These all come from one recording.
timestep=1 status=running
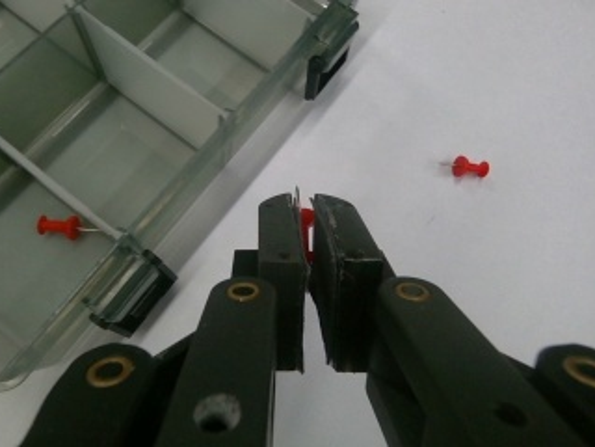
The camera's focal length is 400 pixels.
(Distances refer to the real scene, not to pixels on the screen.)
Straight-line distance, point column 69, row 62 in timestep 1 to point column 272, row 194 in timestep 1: 8.9 cm.
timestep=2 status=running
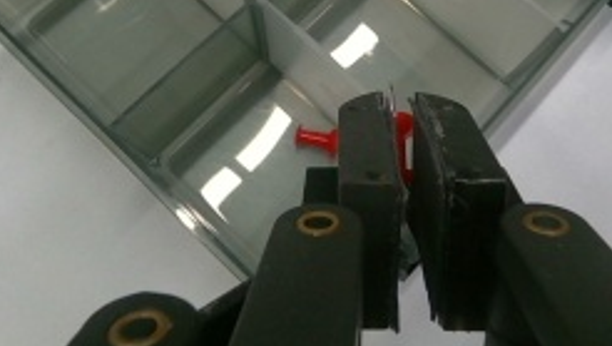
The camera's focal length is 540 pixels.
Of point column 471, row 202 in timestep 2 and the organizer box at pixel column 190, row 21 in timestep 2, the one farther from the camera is the organizer box at pixel column 190, row 21 in timestep 2.
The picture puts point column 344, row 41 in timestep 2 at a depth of 17.3 cm.
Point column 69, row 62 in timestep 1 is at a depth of 13.6 cm.
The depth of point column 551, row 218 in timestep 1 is 18.7 cm.
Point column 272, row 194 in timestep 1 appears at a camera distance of 16.4 cm.
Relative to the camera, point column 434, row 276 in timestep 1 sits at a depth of 16.9 cm.
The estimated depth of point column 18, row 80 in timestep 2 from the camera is 17.2 cm.
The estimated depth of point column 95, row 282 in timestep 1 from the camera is 10.4 cm.
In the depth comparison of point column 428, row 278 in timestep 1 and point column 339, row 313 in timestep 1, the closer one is point column 339, row 313 in timestep 1.
